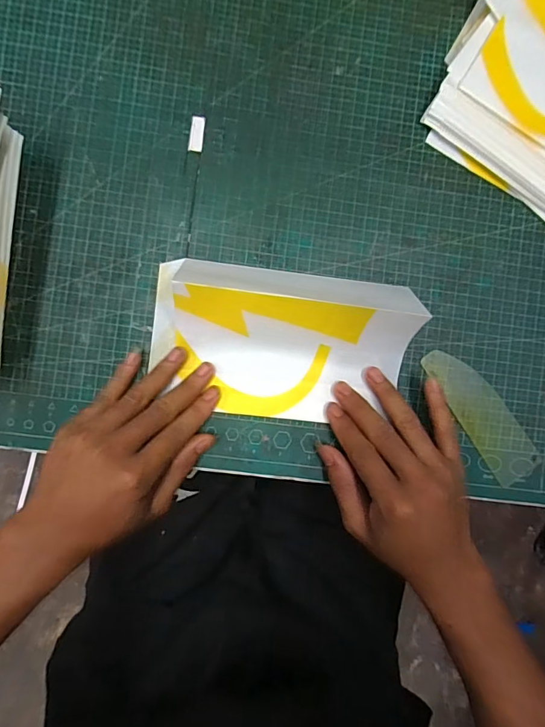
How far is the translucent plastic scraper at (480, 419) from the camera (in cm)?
35.9
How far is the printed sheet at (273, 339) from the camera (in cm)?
32.4
